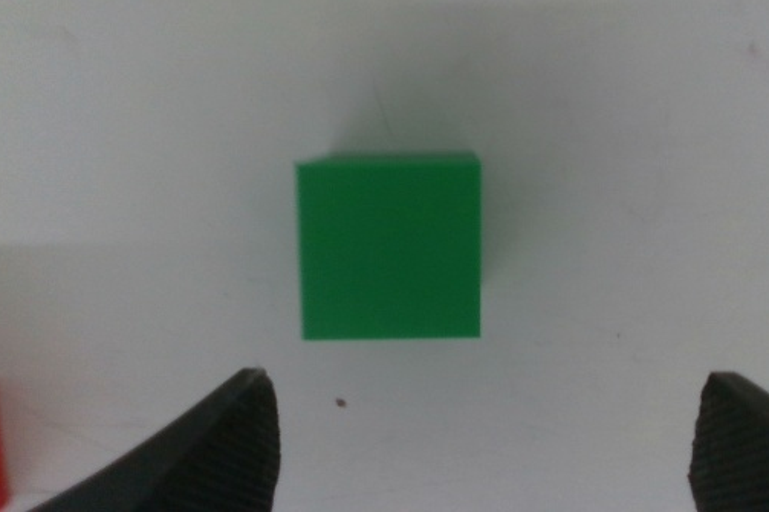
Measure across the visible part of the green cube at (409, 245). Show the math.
Physical size ≈ 5.2 cm
Edge pixels: (298, 247), (481, 244)
Size in pixels = √((481 − 298)² + (247 − 244)²) = 183 px
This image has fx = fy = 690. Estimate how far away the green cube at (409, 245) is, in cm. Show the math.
Distance = focal length × physical size / size in pixels = 690 × 5.2 / 183 = 19.6 cm
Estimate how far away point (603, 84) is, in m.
0.233
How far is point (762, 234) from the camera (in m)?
0.241
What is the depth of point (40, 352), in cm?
24.3
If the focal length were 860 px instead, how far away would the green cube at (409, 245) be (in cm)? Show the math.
Distance = focal length × physical size / size in pixels = 860 × 5.2 / 183 = 24.4 cm
